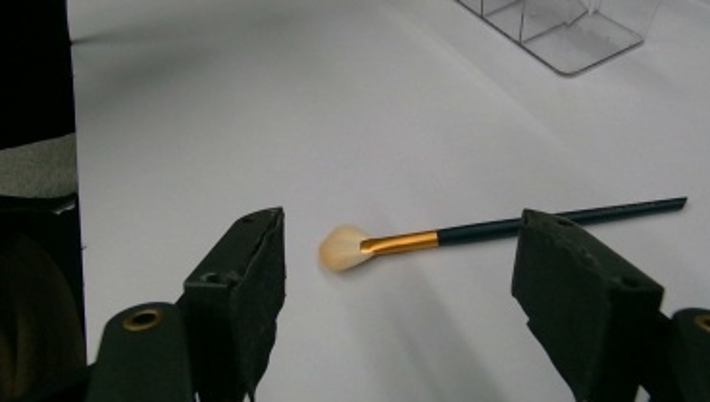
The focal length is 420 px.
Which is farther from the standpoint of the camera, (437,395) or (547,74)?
(547,74)

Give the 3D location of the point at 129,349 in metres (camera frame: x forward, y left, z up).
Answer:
(0.061, 0.033, -0.022)

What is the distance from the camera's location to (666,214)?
0.177 metres

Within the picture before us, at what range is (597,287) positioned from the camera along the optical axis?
0.068 meters

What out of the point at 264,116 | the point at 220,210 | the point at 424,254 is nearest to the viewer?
the point at 424,254

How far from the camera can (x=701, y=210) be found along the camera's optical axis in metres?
0.174

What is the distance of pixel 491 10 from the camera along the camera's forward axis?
0.282 metres

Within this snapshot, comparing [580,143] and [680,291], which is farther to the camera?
[580,143]

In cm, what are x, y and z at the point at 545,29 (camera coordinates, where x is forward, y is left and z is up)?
(26.5, -12.1, 10.9)

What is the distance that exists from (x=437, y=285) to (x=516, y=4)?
0.207 m

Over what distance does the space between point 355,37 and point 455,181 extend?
16.0cm

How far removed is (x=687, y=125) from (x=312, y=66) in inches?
8.92

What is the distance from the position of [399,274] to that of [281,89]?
0.555 feet

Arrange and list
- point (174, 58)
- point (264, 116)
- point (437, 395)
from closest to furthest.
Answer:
1. point (437, 395)
2. point (264, 116)
3. point (174, 58)

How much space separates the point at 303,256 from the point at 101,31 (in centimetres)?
36.5

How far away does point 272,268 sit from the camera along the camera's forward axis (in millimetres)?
88

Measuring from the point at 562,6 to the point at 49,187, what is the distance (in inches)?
52.82

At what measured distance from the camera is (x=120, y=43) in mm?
392

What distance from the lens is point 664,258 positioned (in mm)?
166

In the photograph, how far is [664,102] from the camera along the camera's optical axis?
0.697 ft

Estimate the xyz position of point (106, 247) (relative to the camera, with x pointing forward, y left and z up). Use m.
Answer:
(0.240, 0.142, -0.027)

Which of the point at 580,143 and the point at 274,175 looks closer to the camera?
the point at 580,143

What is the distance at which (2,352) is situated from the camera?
29.1 centimetres
